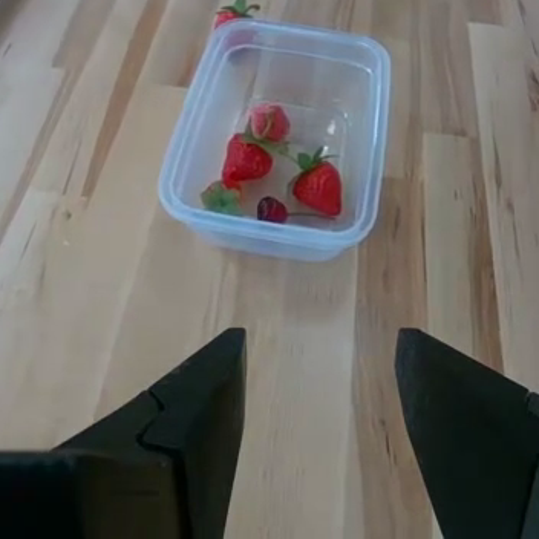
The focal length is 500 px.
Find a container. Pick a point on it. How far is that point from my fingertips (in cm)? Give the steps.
Where the fingertips would meet: pixel (331, 355), depth ~ 11.0 cm
Container: pixel (300, 66), depth ~ 38.2 cm
Forward = object depth - fingertip depth = 38.2 - 11.0 = 27.2 cm
Right of the fingertips ~ 0.2 cm
Down from the fingertips ~ -17.5 cm
Total distance = sqrt(forward**2 + right**2 + down**2) = sqrt(27.2**2 + 0.2**2 + (-17.5)**2) = 32.3 cm
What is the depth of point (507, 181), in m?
0.347
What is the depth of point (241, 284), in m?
0.297
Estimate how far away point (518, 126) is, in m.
0.373
